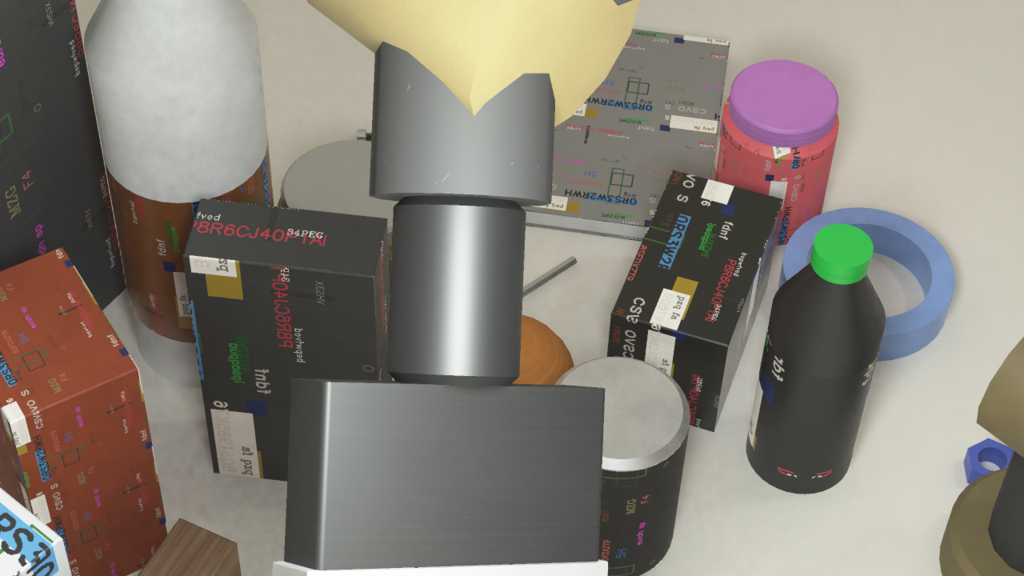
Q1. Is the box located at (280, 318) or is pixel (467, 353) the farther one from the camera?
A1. Farther: the box located at (280, 318)

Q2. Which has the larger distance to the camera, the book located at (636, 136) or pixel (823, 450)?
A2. That would be the book located at (636, 136).

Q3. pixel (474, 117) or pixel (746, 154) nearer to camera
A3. Pixel (474, 117).

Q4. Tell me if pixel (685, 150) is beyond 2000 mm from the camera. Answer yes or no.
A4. no

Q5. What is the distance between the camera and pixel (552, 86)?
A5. 631 mm.

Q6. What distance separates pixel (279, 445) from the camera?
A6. Around 1106 mm.

